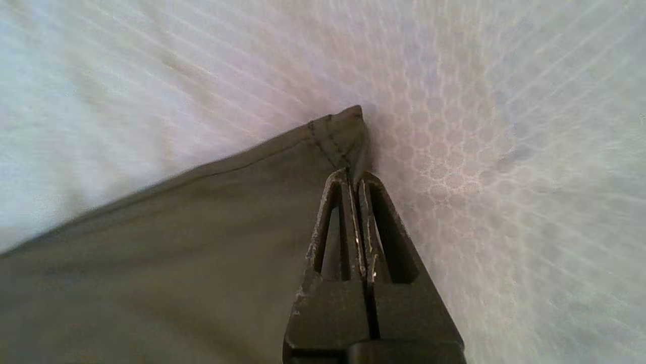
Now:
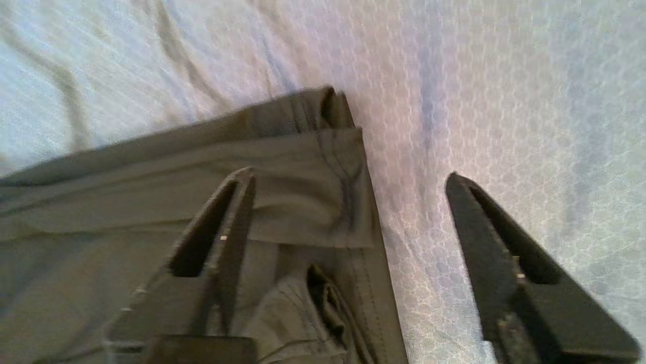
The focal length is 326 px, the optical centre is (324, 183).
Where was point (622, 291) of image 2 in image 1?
out of view
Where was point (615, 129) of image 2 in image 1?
out of view
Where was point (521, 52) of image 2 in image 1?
out of view
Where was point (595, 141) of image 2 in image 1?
out of view
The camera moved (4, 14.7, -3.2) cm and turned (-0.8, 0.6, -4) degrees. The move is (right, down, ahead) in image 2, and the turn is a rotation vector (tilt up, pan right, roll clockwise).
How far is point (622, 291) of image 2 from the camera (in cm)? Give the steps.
Same point in image 1: out of view, so can't triangulate
Depth by eye ≈ 15.0 cm
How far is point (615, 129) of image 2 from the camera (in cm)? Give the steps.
Same point in image 1: out of view, so can't triangulate
Depth by eye ≈ 15.0 cm
